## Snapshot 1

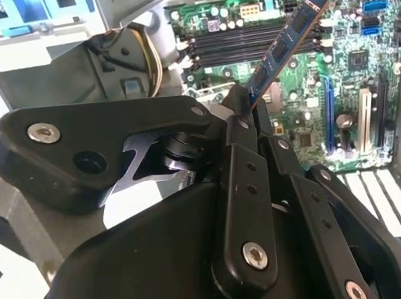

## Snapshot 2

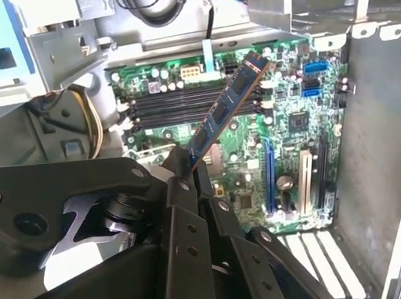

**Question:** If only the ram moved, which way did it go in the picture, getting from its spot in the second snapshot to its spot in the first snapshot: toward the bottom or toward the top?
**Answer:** Toward the top.

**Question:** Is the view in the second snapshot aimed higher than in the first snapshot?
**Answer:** Yes.

